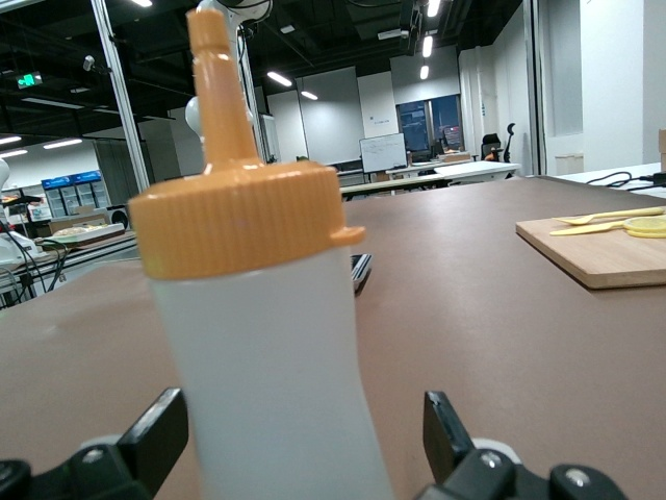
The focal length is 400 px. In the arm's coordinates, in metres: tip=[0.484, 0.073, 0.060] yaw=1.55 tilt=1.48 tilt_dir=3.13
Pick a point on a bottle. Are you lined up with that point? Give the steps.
Bottle: at (266, 344)
Going straight down, the gripper lands: below the image
Gap right in the image: about 0.002 m
Gap up in the image: about -0.060 m, ignoring height (the point only appears above the landing spot because of the viewpoint)
Image right, in the arm's axes = (cos(yaw), sin(yaw)) = (cos(1.55), sin(1.55)) = (0.021, 1.000)
Image up, in the arm's axes = (-sin(yaw), cos(yaw)) = (-1.000, 0.021)
Move = gap right * image right + gap up * image up = 0.002 * (0.021, 1.000) + (-0.060) * (-1.000, 0.021) = (0.060, 0.001) m
Goal = tip + move = (0.484, 0.073) + (0.060, 0.001) = (0.544, 0.074) m
Distance to move = sqrt(0.060^2 + 0.001^2) = 0.060 m
Lined up (within 0.02 m)? 0.060 >= 0.02, so no
